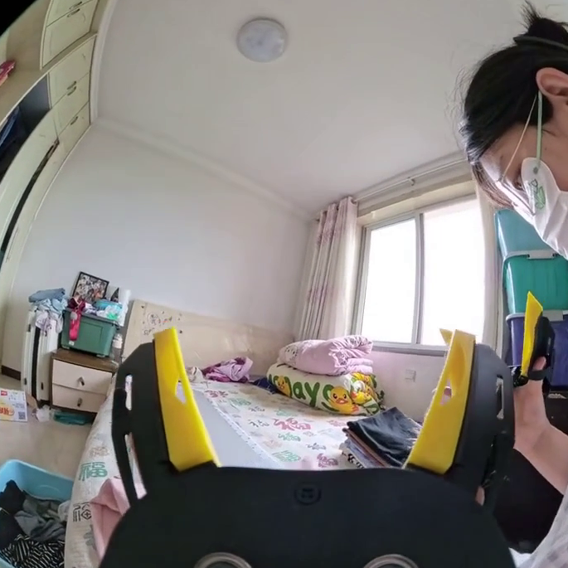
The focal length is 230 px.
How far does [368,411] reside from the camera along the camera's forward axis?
1530 mm

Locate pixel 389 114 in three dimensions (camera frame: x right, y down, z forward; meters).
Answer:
(0.900, -1.605, 1.697)

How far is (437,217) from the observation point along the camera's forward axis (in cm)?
202.9

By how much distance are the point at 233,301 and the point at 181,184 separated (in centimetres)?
154.3

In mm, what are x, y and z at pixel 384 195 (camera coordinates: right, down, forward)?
(1133, -1059, 2457)

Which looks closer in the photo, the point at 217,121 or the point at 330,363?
the point at 330,363

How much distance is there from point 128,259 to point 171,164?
4.084 feet

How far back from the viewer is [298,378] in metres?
1.787

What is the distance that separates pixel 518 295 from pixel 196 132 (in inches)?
126.12

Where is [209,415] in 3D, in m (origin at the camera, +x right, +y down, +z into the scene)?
(-0.414, 0.679, 1.080)

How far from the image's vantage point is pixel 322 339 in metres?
2.436

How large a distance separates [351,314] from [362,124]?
2.000m

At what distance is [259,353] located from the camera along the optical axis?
2.693m

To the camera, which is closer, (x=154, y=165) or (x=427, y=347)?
(x=427, y=347)

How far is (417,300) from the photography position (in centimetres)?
196.6

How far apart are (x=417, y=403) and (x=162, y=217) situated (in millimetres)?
3080

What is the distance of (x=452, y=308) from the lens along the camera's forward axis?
5.474 feet

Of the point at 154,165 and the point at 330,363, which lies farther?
the point at 154,165

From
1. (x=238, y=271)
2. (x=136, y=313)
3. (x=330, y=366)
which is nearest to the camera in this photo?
(x=330, y=366)

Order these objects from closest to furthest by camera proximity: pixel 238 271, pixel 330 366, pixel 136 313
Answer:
1. pixel 330 366
2. pixel 136 313
3. pixel 238 271

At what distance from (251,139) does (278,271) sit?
5.456 ft

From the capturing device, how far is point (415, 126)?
1.709m

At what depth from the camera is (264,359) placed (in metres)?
2.698
